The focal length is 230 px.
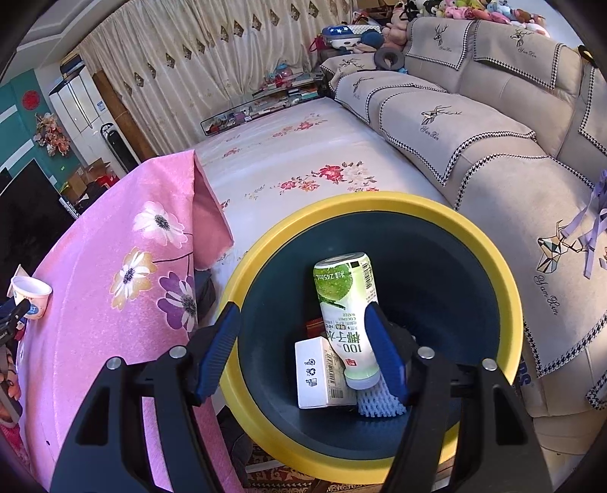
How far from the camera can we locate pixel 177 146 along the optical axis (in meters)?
2.348

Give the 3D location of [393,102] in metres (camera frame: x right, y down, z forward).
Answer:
(0.441, -0.700, 0.895)

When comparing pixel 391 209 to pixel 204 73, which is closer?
pixel 391 209

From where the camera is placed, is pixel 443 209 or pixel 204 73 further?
pixel 204 73

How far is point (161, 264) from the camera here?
0.191m

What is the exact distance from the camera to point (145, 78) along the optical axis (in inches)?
63.32

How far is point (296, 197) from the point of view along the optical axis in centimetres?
102.4

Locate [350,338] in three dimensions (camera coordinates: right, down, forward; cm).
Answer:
(4.9, 9.0, 21.8)

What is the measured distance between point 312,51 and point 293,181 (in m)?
1.888

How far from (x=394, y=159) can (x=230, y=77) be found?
2.160 m

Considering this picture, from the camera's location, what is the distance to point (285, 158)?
1283 mm

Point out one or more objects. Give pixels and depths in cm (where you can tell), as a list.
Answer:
- white carton (315, 374): 20.4 cm
- bowl (32, 296)
- beige sofa (493, 125)
- green-labelled bottle (345, 315): 21.8 cm

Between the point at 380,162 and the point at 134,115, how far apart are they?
107.44 inches

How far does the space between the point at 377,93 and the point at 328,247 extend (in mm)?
1211

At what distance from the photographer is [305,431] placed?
148mm

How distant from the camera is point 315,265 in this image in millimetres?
243

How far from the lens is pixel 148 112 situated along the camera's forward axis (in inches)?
75.68
